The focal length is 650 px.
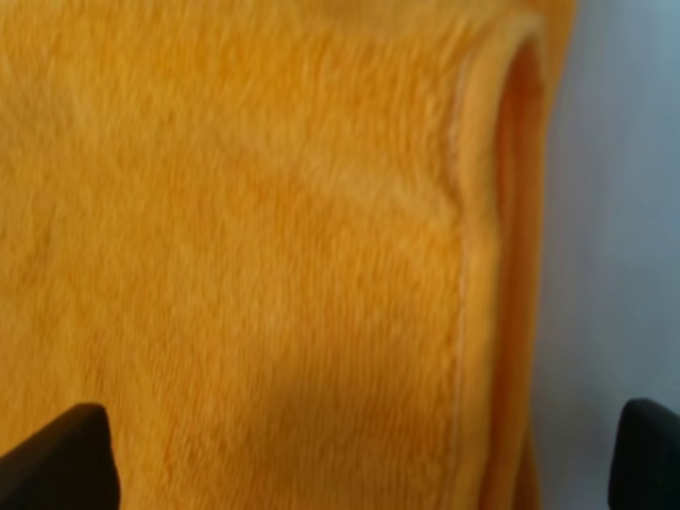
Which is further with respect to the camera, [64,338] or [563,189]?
[64,338]

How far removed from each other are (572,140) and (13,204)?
0.155 metres

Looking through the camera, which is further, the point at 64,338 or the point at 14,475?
the point at 64,338

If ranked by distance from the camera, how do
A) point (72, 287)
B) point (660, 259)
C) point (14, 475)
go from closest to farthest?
point (14, 475) < point (660, 259) < point (72, 287)

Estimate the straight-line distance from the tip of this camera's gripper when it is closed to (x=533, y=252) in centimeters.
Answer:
5.0

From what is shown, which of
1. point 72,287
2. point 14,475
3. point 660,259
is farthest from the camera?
point 72,287

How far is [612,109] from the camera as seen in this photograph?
0.422ft

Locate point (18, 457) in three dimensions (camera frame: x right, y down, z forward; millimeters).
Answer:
(-49, 30, 98)

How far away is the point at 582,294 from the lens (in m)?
0.138

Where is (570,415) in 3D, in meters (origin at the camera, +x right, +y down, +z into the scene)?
(0.050, 0.035, 0.143)

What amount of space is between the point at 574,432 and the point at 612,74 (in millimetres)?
76

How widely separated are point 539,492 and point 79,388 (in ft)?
0.423

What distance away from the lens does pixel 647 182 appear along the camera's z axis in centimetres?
12.9

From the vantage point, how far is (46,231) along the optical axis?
0.189m

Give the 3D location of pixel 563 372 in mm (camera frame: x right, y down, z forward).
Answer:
(48, 25, 142)

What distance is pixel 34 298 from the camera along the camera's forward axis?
194mm

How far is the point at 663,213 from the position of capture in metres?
0.129

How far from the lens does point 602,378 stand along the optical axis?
13.9 cm

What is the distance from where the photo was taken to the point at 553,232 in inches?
5.43

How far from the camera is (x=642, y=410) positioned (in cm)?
11.4

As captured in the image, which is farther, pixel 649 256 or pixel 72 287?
pixel 72 287

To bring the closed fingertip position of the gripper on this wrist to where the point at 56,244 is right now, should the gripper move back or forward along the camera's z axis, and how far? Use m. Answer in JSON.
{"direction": "forward", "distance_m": 0.068}

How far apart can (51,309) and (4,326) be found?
0.062 feet

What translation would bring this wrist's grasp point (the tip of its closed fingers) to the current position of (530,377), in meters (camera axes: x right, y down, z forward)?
(0.038, -0.004, 0.020)

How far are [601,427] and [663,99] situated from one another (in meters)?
0.069

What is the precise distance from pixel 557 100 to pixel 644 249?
35 millimetres

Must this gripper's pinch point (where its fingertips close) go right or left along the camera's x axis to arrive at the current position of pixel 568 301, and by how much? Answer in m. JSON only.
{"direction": "right", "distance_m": 0.046}
